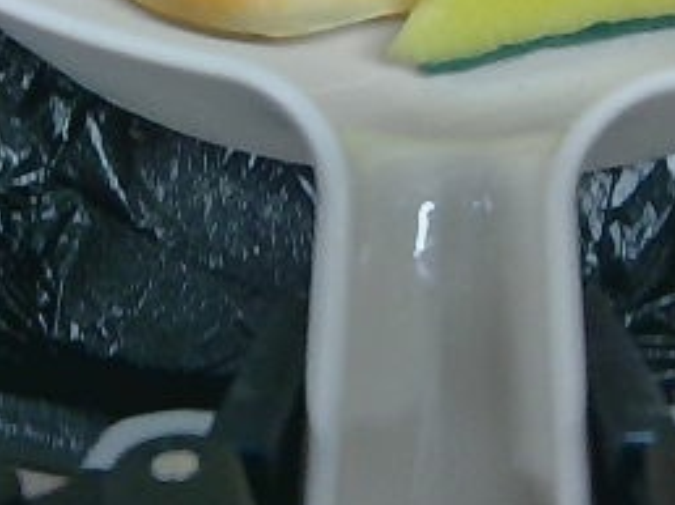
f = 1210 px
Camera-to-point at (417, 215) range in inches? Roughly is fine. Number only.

6

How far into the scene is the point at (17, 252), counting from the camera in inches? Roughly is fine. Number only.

15

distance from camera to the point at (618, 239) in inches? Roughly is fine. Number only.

15

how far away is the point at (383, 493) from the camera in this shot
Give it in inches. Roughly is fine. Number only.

5

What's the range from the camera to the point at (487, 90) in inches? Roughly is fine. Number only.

7

